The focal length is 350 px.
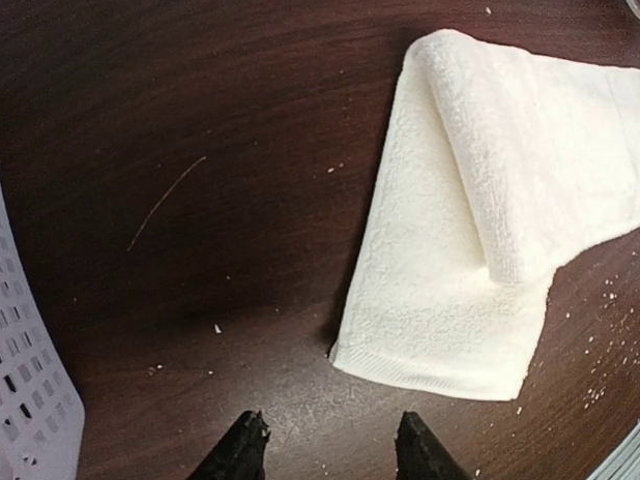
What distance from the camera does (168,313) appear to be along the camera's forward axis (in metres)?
0.144

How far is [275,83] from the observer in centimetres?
15.3

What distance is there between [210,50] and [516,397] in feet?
0.826

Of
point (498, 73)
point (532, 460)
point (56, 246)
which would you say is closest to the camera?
point (56, 246)

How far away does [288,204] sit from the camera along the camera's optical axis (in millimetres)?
155

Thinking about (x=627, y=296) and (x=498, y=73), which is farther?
(x=627, y=296)

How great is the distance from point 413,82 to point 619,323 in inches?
10.04

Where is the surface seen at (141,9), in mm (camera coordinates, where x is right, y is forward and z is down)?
(-93, 138, -120)

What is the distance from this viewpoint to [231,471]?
6.5 centimetres

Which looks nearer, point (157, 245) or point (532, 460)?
point (157, 245)

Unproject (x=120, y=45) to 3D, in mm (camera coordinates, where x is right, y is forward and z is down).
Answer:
(-100, 137, -98)

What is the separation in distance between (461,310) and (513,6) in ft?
0.707

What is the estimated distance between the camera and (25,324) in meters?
0.107

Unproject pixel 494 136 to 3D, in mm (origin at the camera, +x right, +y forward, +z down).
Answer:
(78, 138, -47)

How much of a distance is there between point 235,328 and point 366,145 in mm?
105

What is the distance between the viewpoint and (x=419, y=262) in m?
0.167

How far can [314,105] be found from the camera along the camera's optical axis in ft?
0.516

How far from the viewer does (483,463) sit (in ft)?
0.594

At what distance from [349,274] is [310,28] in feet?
0.414

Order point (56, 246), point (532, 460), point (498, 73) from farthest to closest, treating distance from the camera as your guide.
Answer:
1. point (532, 460)
2. point (498, 73)
3. point (56, 246)

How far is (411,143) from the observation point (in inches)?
6.43

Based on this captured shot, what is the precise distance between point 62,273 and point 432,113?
0.647ft
